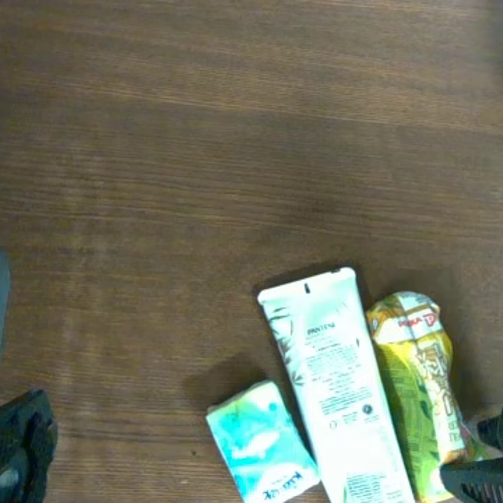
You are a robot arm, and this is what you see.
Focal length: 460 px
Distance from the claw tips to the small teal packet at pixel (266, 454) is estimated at 0.23 metres.
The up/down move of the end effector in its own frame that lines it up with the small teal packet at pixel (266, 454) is 0.18 metres down.
